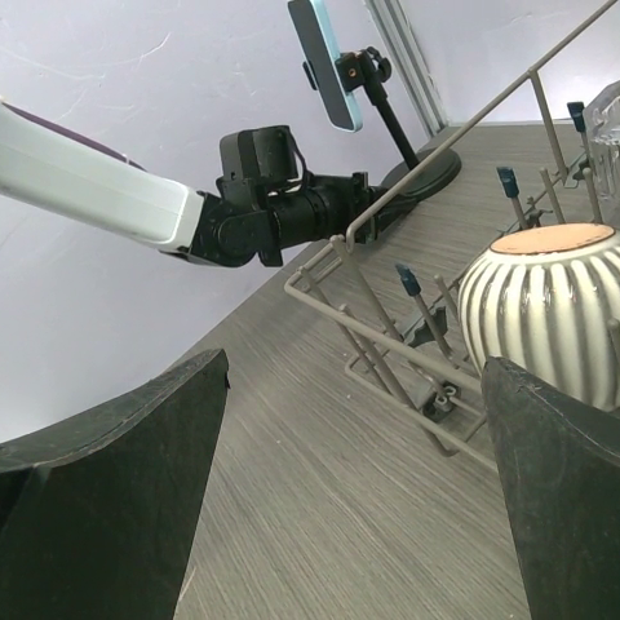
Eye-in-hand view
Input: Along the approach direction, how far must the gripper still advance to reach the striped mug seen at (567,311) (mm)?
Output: 52 millimetres.
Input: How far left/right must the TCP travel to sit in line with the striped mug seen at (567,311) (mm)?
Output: Right 88 millimetres.
